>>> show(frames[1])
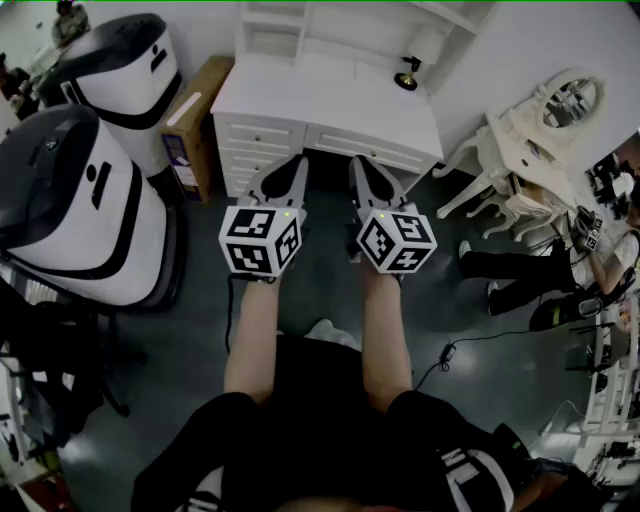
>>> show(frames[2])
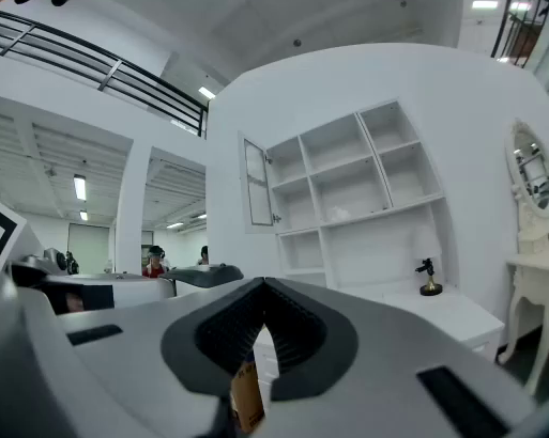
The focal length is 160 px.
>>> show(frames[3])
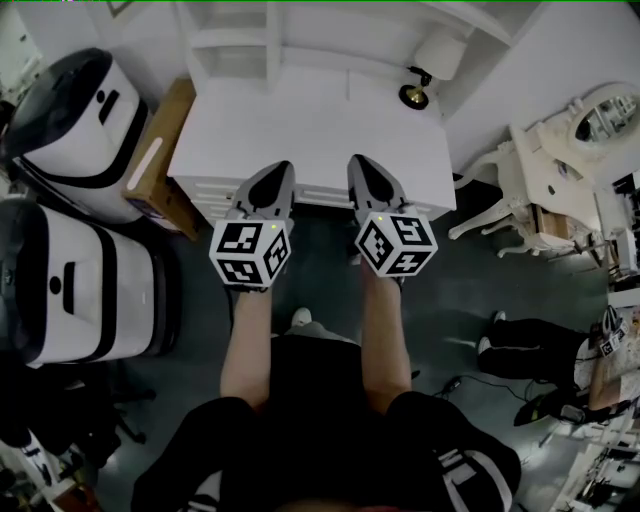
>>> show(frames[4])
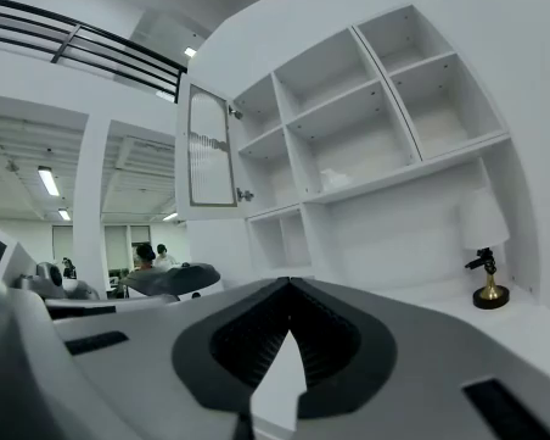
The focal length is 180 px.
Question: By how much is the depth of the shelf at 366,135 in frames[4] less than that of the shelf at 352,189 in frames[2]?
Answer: 37.3 cm.

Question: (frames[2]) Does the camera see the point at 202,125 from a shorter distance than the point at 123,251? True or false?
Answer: False.

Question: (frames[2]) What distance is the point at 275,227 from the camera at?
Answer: 108.0 cm.

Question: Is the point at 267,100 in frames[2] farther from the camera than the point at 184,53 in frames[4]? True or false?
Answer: False.

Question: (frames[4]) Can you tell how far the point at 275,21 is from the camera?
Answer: 97.6 cm.

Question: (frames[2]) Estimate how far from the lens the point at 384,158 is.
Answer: 85.4 cm.

